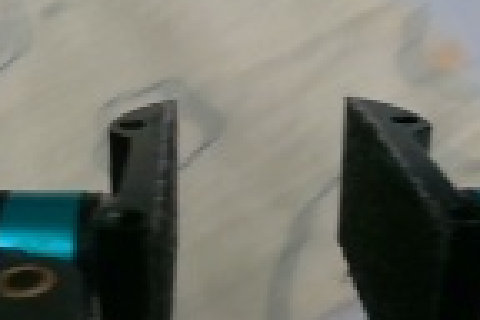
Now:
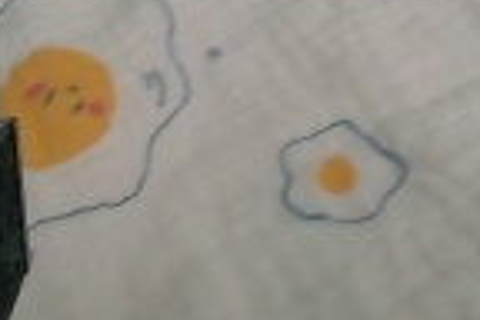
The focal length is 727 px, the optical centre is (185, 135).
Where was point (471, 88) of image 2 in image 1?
[285, 59]
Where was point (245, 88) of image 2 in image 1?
[78, 44]
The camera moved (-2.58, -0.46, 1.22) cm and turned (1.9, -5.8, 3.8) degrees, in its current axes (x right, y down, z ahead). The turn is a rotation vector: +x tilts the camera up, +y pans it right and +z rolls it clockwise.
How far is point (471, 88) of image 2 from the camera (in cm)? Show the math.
Match in image 1: (285, 59)
Lens distortion: small
With the camera's turn undone = (285, 59) rotated by (-1.9, 5.8, -3.8) degrees = (356, 73)
Shift in x = 356 - 471 = -115 px
Pixels from centre = 356 - 185 = 171 px
Depth = (focal length · move right - pixels from centre · move ahead) / shift = (727 · (-2.58) - 171 · 1.22) / (-115) = (-1875.66 - 208.62) / (-115) = -2084.28 / (-115) = 18.1 cm
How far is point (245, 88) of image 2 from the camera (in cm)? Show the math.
Match in image 1: (78, 44)
Lens distortion: small
With the camera's turn undone = (78, 44) rotated by (-1.9, 5.8, -3.8) degrees = (148, 74)
Shift in x = 148 - 245 = -97 px
Pixels from centre = 148 - 185 = -37 px
Depth = (focal length · move right - pixels from centre · move ahead) / shift = (727 · (-2.58) - (-37) · 1.22) / (-97) = (-1875.66 - (-45.14)) / (-97) = -1830.52 / (-97) = 18.9 cm
